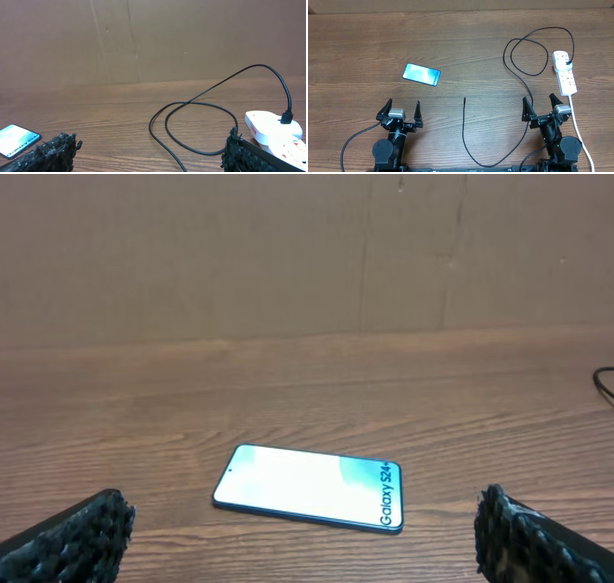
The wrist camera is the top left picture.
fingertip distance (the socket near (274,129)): 28.1 cm
